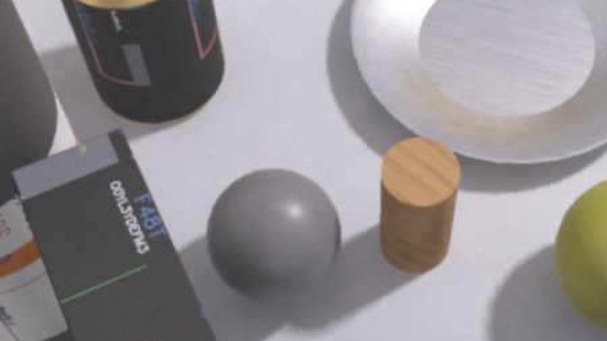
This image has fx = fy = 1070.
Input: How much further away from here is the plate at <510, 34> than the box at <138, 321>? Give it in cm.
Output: 26.6 centimetres.
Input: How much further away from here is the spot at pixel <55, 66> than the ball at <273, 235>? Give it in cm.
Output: 13.1 centimetres.
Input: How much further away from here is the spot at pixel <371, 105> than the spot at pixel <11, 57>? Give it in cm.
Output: 23.3 centimetres.
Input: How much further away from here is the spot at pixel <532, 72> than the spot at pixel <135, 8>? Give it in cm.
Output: 9.1 centimetres.
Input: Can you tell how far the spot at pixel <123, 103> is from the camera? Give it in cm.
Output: 58.2 centimetres.
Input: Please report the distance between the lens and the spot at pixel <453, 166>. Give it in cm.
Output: 49.2 centimetres.
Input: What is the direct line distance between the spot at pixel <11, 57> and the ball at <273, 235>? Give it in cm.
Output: 16.6 centimetres.
